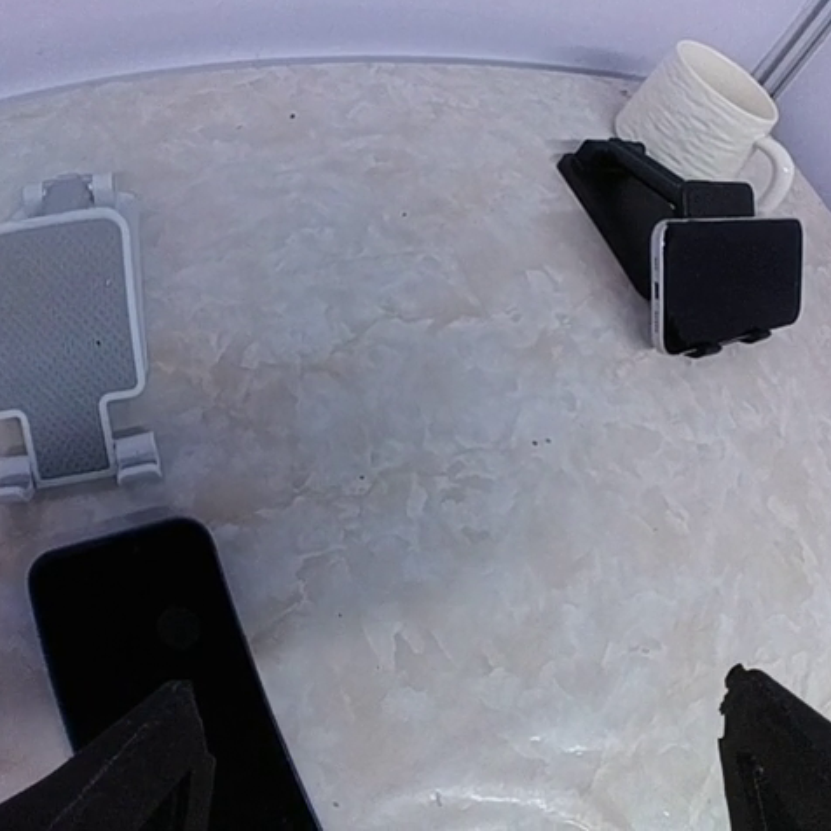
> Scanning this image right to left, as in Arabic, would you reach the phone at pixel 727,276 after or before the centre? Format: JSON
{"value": "before"}
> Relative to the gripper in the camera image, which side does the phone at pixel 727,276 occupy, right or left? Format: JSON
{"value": "right"}
